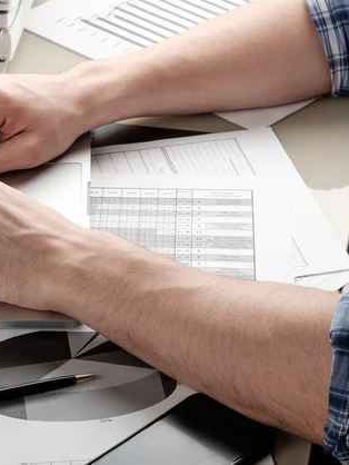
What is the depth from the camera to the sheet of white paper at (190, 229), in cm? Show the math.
Opposite edges: (89, 227), (288, 229)
True size parallel to the image plane ≈ 21.4 cm
Apparent size = √((288 - 89)² + (229 - 227)²) = 199 px
Focal length ≈ 830 px
Depth = focal length × true size / apparent size = 830 × 21.4 / 199 = 89.3 cm
